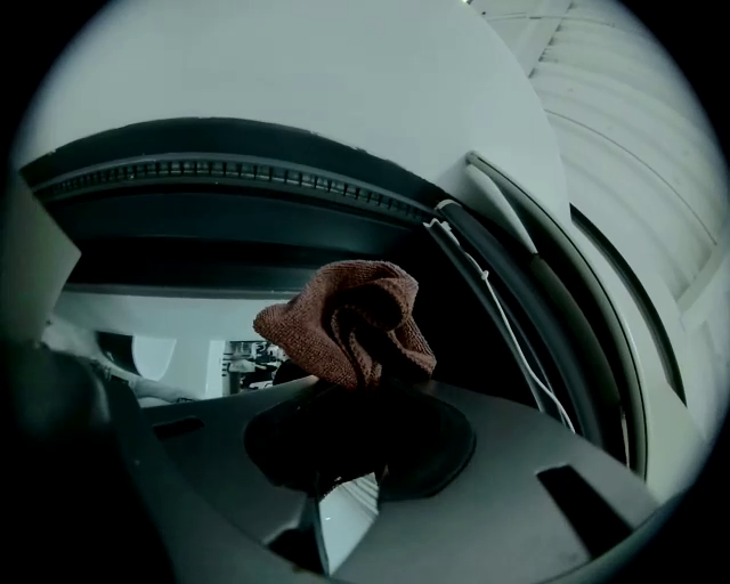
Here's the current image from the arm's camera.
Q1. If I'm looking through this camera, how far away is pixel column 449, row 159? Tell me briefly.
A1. About 196 mm from the camera.

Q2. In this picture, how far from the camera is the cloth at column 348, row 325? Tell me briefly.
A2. Somewhere near 89 mm.

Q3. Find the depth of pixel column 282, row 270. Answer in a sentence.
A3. The depth is 229 mm.

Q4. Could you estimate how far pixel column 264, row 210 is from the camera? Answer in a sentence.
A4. Pixel column 264, row 210 sits about 155 mm away.

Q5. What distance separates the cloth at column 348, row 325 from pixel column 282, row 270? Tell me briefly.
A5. Just about 183 mm.

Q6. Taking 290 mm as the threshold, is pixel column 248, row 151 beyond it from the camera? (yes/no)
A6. no

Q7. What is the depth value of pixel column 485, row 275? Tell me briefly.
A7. 140 mm, roughly.

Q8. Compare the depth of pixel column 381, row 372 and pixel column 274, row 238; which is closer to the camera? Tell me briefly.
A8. Should be pixel column 381, row 372.

